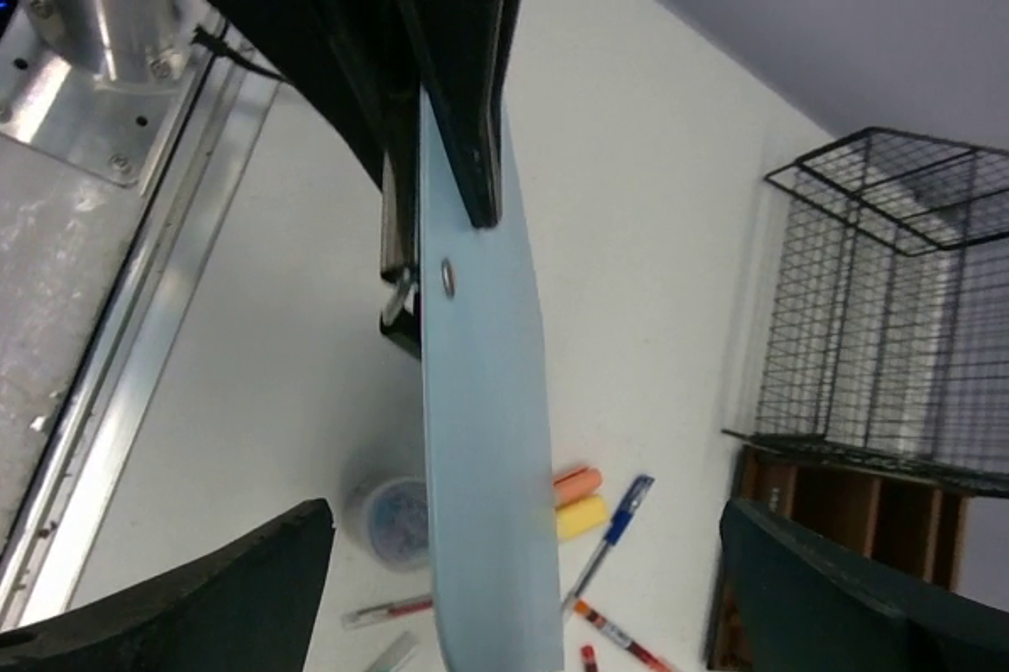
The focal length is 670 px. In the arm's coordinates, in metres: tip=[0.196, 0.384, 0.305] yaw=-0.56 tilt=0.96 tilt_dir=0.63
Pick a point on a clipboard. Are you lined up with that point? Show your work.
Clipboard: pixel (483, 510)
Where the gripper would land if lowered vertically: (300, 461)
Error right in the image ≈ -0.023 m, ignoring height (the point only appears right of the landing spot because of the viewpoint)
Error up in the image ≈ 0.006 m, ignoring height (the point only appears below the landing spot because of the viewpoint)
Image right, in the arm's axes = (cos(yaw), sin(yaw)) = (cos(-0.56), sin(-0.56)) = (0.847, -0.531)
Image up, in the arm's axes = (-sin(yaw), cos(yaw)) = (0.531, 0.847)
Move = error right × image right + error up × image up = -0.023 × (0.847, -0.531) + 0.006 × (0.531, 0.847) = (-0.016, 0.017) m
New position = tip + move = (0.196, 0.384) + (-0.016, 0.017) = (0.180, 0.401) m
Distance to move = √((-0.016)² + 0.017²) = 0.023 m
Lined up (within 0.02 m)? 0.023 ≥ 0.02, so no
